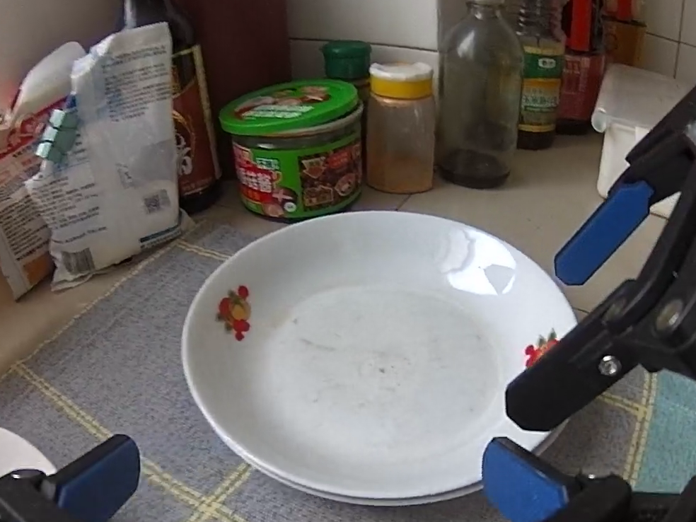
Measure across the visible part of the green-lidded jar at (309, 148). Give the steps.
Actual span ≈ 9.2 cm
Opposite edges: (235, 164), (361, 137)
Apparent span = √((361 - 235)² + (164 - 137)²) = 129 px
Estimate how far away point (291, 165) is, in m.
0.35
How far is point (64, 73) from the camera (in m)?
0.32
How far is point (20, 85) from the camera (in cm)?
33.7
